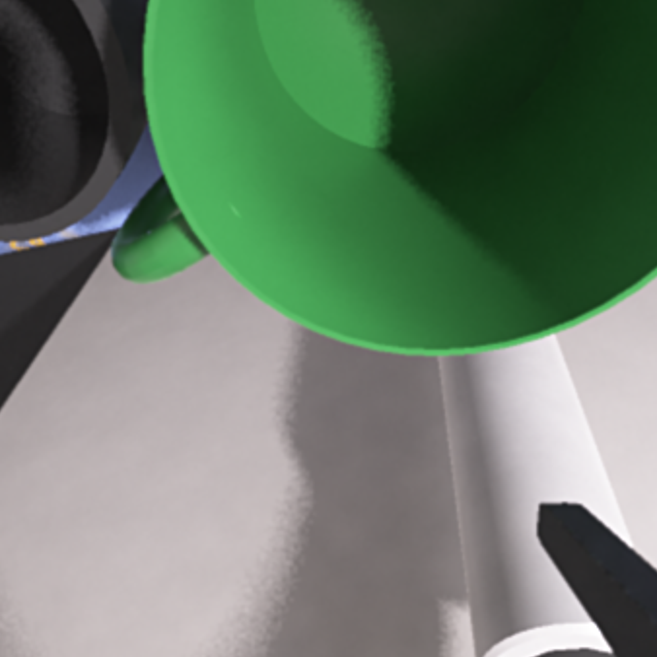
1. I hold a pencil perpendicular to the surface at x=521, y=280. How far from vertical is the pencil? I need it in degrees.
90
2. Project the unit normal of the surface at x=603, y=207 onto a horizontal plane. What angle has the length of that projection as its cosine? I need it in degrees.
0
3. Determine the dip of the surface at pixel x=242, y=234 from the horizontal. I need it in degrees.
90
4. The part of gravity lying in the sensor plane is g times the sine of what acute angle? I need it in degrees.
36
